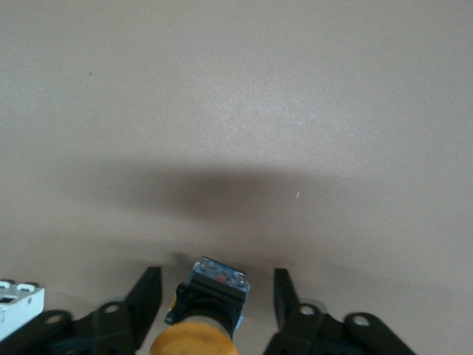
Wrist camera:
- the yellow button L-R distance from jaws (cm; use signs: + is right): -0.5
